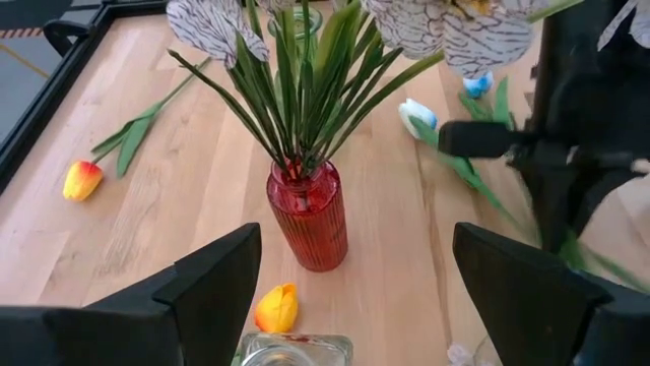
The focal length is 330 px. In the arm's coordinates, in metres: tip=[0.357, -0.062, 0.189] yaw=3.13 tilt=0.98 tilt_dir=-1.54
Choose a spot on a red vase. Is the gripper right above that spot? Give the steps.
Red vase: pixel (306, 199)
Going straight down, the gripper lands at: (356, 352)
Offset right in the picture ≈ -0.030 m
Offset up in the picture ≈ 0.072 m
Picture right, in the arm's axes = (cos(yaw), sin(yaw)) = (cos(3.13), sin(3.13)) = (-1.000, 0.012)
Picture up, in the arm's axes = (-sin(yaw), cos(yaw)) = (-0.012, -1.000)
Move = offset right × picture right + offset up × picture up = -0.030 × (-1.000, 0.012) + 0.072 × (-0.012, -1.000) = (0.029, -0.072) m
New position = tip + move = (0.357, -0.062) + (0.029, -0.072) = (0.386, -0.134) m
Distance to move = √(0.029² + (-0.072)²) = 0.078 m
Lined up (within 0.02 m)? 0.078 ≥ 0.02, so no
